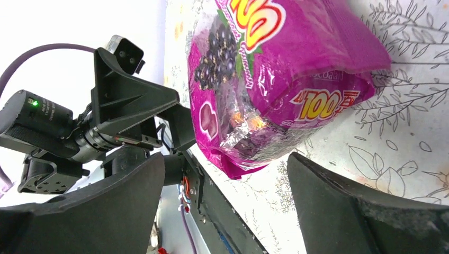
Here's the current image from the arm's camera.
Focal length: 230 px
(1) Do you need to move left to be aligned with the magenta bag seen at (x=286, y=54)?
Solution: No
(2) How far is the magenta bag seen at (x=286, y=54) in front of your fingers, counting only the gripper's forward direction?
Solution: 1.3 centimetres ahead.
